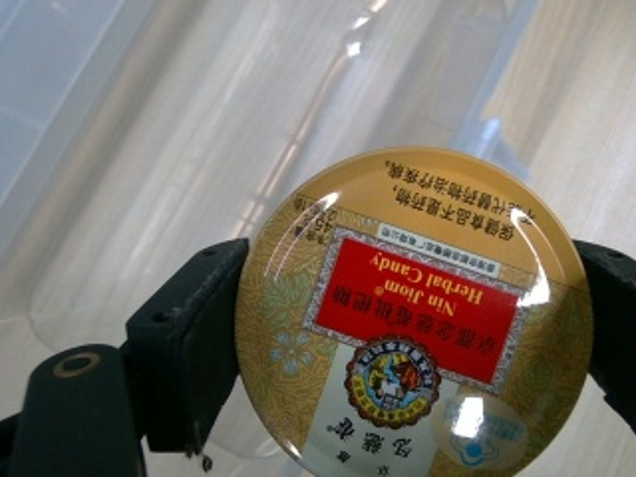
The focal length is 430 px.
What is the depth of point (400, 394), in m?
0.079
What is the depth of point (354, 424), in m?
0.080
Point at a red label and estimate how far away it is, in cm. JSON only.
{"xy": [392, 295], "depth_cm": 8.0}
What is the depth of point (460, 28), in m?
0.250
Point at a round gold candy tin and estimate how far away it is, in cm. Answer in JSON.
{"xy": [416, 320], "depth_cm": 7.9}
